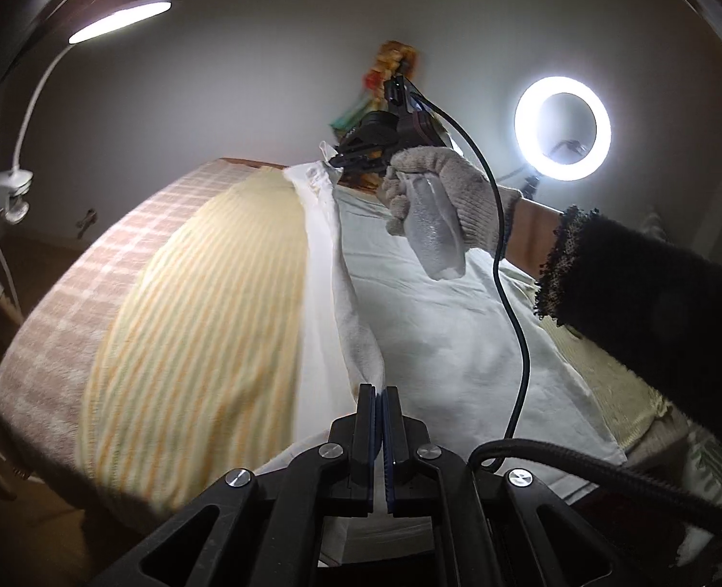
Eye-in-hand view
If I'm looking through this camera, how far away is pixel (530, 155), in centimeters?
54.4 centimeters or so.
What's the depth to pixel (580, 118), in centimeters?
48.1 centimeters or so.
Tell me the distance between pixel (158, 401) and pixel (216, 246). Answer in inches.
I get 7.3 inches.
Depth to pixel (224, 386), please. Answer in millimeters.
I'd say 172 millimeters.
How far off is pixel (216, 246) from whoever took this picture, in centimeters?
About 28.6 centimeters.
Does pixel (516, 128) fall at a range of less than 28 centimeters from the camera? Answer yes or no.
no
